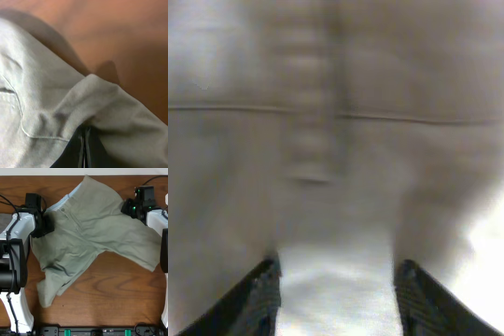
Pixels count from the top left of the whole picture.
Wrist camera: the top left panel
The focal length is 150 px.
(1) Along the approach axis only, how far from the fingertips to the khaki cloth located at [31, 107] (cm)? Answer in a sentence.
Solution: The remaining forward travel before the fingers are even with the khaki cloth located at [31, 107] is 2.8 cm.
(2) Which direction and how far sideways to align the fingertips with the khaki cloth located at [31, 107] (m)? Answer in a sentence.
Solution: The sideways correction needed to align the end effector with the khaki cloth located at [31, 107] is 0.043 m to the left.
